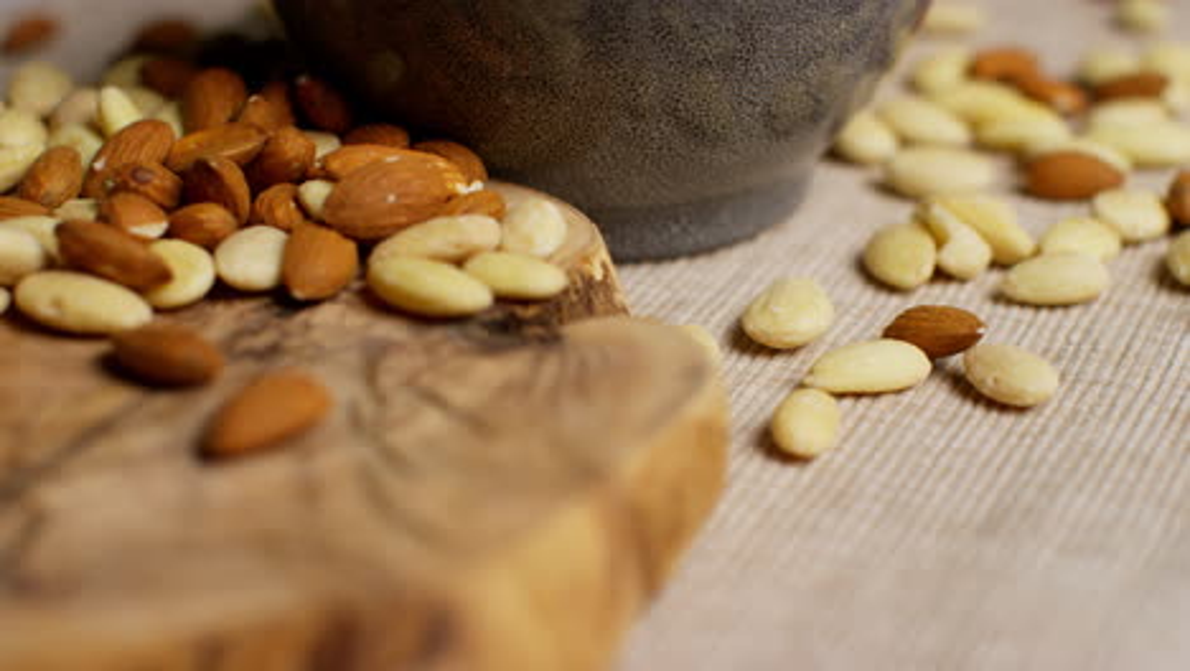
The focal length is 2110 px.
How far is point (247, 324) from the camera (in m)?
0.331
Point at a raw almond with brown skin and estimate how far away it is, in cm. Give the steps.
Position in the image: (392, 194)
Endpoints: (324, 219), (461, 174)
Size in the image = √((461 - 324)² + (219 - 174)²) = 144 px
True size ≈ 2.4 cm
Distance = focal length × true size / size in the image = 2110 × 2.4 / 144 = 35.2 cm
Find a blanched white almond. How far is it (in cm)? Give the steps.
Position in the image: (80, 303)
Endpoints: (16, 293), (151, 316)
Size in the image = √((151 - 16)² + (316 - 293)²) = 137 px
True size ≈ 2.1 cm
Distance = focal length × true size / size in the image = 2110 × 2.1 / 137 = 32.3 cm
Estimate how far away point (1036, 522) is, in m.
0.321
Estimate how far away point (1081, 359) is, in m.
0.366
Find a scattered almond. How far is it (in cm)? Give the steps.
Position in the image: (268, 415)
Endpoints: (204, 446), (324, 387)
Size in the image = √((324 - 204)² + (446 - 387)²) = 134 px
True size ≈ 1.8 cm
Distance = focal length × true size / size in the image = 2110 × 1.8 / 134 = 28.3 cm
